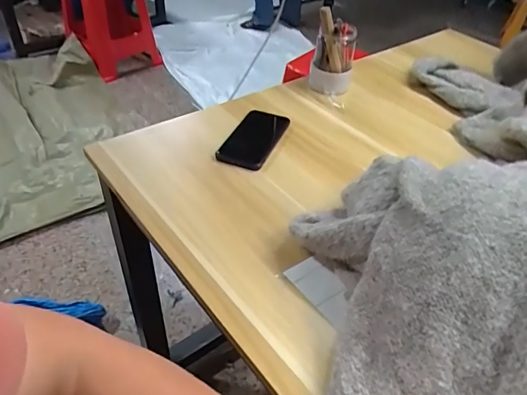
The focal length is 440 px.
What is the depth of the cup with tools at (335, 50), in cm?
85.2
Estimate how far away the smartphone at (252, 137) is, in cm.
74.3
